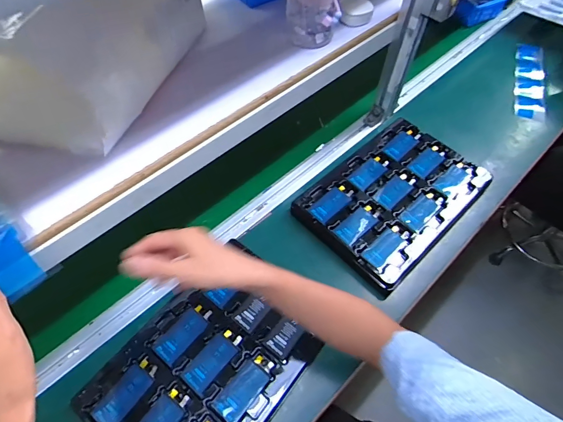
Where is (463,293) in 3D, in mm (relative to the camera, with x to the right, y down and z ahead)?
(715, 326, 1434)

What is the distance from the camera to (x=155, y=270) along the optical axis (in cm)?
37.7

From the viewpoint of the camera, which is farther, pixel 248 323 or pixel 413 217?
pixel 413 217

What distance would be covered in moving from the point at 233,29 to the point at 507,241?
4.080ft

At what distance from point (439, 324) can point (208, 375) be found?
121.8 centimetres

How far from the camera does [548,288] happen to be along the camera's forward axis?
4.220 ft

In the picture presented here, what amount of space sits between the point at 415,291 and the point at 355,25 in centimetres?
51.9

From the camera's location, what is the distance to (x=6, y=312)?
321 mm

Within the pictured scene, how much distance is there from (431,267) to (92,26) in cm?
67.8

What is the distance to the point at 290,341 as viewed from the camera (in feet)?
1.799

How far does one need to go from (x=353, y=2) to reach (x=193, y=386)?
67.0 cm

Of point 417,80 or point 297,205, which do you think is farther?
point 417,80

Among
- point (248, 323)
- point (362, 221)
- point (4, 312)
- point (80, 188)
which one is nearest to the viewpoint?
point (4, 312)

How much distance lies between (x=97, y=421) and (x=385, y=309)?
0.558 m

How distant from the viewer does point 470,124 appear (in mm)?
952

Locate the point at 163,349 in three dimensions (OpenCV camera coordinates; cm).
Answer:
(-17.6, 20.7, 54.3)

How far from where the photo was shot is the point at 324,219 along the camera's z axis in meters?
0.651

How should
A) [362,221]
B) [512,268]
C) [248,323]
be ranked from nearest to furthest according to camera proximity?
1. [248,323]
2. [362,221]
3. [512,268]

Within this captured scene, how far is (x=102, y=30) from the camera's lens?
0.400m

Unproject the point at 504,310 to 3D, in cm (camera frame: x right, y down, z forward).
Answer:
(84.4, 37.8, 137.7)

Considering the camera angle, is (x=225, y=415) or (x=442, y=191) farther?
(x=442, y=191)

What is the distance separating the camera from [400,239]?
0.634m

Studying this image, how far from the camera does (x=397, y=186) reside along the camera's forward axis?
70.0 cm
